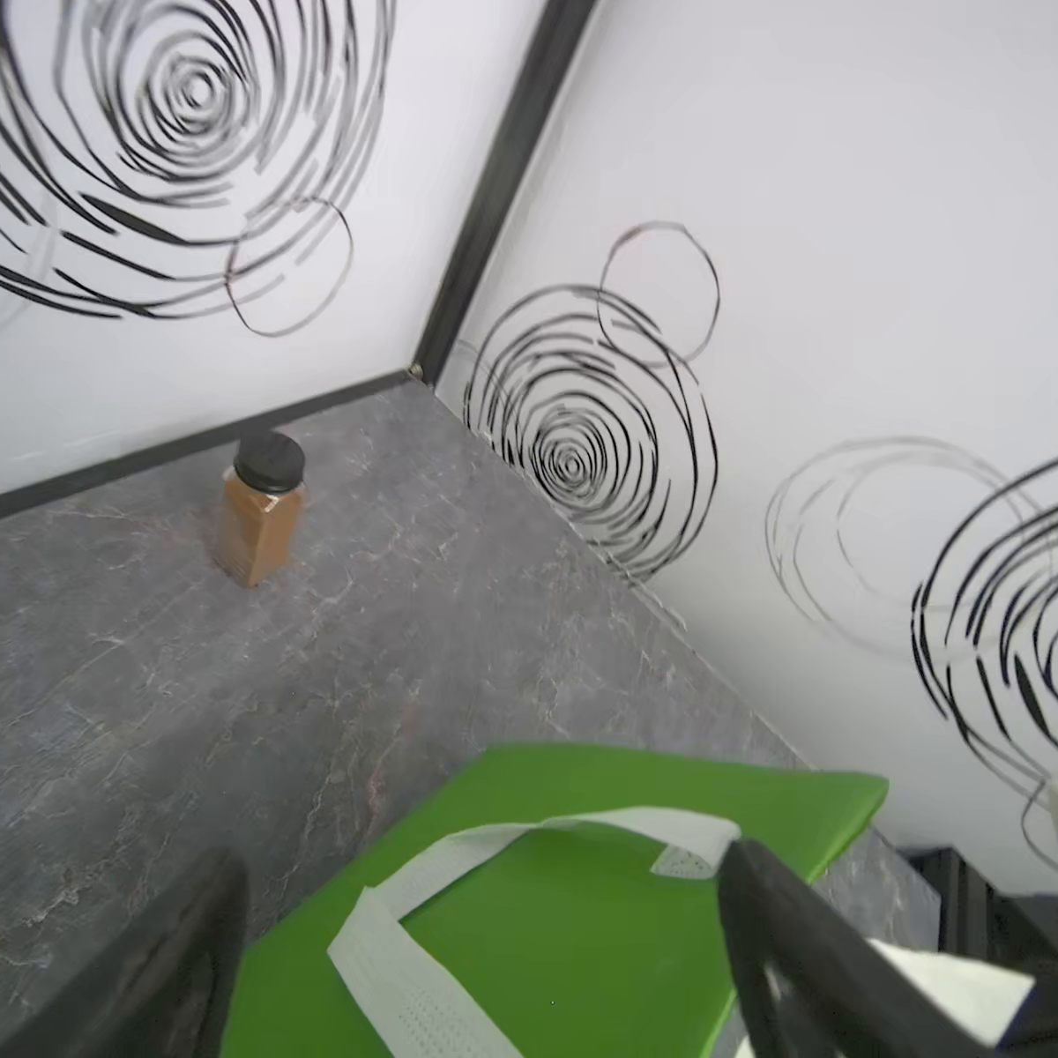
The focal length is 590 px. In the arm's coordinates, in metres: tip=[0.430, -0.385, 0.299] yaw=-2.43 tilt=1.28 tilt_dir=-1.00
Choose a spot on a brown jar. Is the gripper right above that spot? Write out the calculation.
Brown jar: pixel (260, 490)
Where the gripper would land: below the image
Gap right in the image ≈ -0.068 m
Gap up in the image ≈ 0.252 m
Image right, in the arm's axes = (cos(yaw), sin(yaw)) = (cos(-2.43), sin(-2.43)) = (-0.757, -0.653)
Image up, in the arm's axes = (-sin(yaw), cos(yaw)) = (0.653, -0.757)
Move = gap right * image right + gap up * image up = -0.068 * (-0.757, -0.653) + 0.252 * (0.653, -0.757) = (0.216, -0.146) m
Goal = tip + move = (0.430, -0.385) + (0.216, -0.146) = (0.646, -0.531) m
Length of the move = sqrt(0.216^2 + (-0.146)^2) = 0.261 m
Lined up (within 0.02 m)? 0.261 >= 0.02, so no
